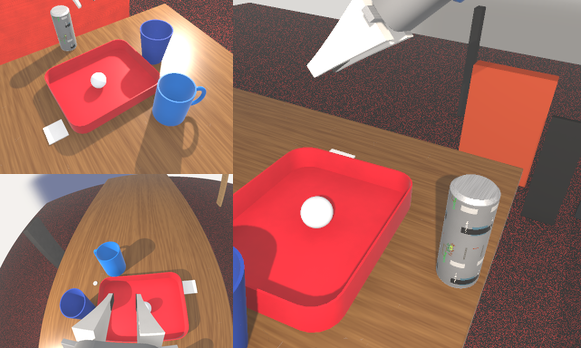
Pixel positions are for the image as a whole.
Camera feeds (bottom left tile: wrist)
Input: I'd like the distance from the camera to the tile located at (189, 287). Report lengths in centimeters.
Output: Around 34.5 cm.
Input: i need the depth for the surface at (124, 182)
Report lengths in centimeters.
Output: 107.4 cm or so.
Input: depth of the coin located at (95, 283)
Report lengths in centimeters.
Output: 45.5 cm or so.
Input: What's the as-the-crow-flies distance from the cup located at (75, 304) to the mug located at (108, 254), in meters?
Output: Roughly 0.221 m.
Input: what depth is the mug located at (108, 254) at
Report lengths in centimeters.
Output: About 46.3 cm.
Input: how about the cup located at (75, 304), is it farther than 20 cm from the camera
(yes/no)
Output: Yes
